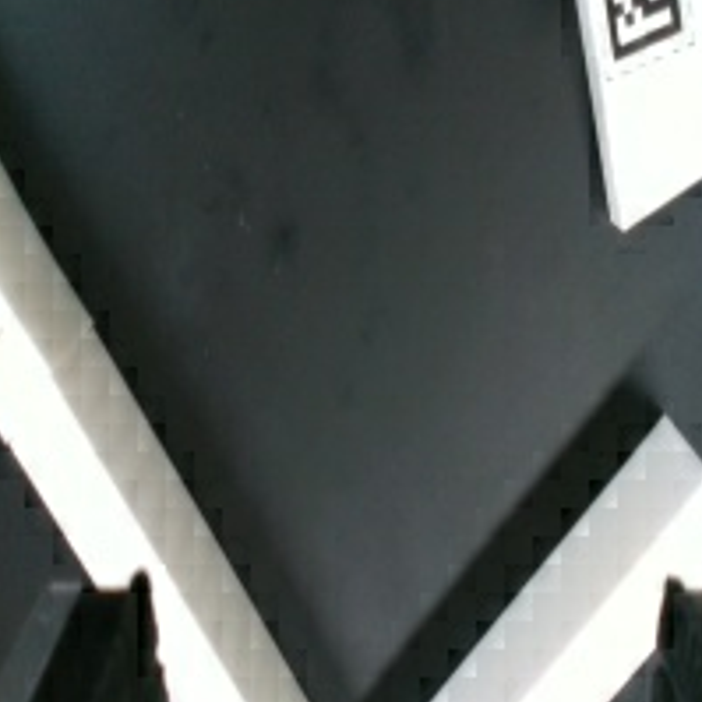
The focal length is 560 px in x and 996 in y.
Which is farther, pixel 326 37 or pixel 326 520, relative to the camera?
pixel 326 520

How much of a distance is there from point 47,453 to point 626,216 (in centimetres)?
19.3

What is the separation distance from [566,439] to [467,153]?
0.241 ft

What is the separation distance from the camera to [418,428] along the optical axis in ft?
0.690

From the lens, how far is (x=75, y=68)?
187 mm

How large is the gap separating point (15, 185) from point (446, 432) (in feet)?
0.522

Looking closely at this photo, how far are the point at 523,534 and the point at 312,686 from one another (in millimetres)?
92

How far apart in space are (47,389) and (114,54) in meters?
0.065

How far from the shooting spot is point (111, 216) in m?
0.196

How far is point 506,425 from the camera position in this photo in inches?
8.27

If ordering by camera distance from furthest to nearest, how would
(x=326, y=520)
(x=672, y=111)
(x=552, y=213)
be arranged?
1. (x=326, y=520)
2. (x=552, y=213)
3. (x=672, y=111)

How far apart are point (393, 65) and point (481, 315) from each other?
0.197 ft

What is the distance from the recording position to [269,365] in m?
0.206

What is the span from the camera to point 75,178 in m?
0.194

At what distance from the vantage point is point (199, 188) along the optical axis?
0.194 meters

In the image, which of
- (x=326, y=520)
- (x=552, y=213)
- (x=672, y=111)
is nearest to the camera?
(x=672, y=111)

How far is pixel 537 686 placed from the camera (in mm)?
195

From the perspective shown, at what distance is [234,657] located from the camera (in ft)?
0.657

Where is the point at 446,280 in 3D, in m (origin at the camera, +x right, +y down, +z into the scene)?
(0.035, -0.014, 0.200)

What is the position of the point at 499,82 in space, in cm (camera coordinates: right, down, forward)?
(5.1, -5.2, 18.8)

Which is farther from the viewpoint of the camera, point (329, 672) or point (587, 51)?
point (329, 672)

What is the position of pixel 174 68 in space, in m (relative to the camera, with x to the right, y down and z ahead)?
(-0.059, -0.053, 0.187)

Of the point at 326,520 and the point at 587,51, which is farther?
the point at 326,520
